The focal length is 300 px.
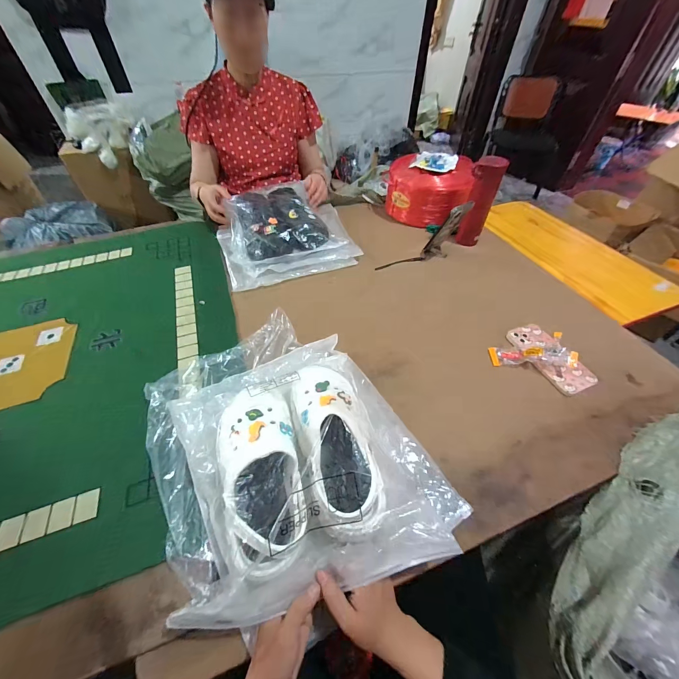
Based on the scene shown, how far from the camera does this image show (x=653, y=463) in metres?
0.446

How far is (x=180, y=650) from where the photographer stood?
1.101 feet

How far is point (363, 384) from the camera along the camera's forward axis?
536mm

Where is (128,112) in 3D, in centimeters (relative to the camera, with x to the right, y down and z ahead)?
(-119.6, -128.9, 169.1)

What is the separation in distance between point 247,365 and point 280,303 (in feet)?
0.610

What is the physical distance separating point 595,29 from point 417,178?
6.382ft

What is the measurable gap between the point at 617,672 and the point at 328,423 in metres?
0.599

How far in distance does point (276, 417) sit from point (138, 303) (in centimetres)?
46.8

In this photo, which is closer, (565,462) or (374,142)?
(565,462)

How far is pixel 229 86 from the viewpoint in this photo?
0.884 m

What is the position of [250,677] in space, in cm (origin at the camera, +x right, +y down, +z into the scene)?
(-9.0, 34.2, 30.1)

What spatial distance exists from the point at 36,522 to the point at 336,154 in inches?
91.80

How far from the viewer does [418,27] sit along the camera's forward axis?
1.798 metres

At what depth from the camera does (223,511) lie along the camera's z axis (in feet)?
1.180

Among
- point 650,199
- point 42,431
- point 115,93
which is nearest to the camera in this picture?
point 42,431

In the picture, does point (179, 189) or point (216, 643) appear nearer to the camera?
point (216, 643)

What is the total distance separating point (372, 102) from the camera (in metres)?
1.983

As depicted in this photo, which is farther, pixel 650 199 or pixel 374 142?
pixel 374 142

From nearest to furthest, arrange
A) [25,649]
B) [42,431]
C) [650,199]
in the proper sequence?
[25,649] < [42,431] < [650,199]

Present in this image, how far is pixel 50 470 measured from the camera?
20.21 inches

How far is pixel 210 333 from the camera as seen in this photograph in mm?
626

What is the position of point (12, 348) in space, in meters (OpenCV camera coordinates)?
(-0.630, 0.017, 0.573)

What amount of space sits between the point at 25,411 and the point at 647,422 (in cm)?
106.8
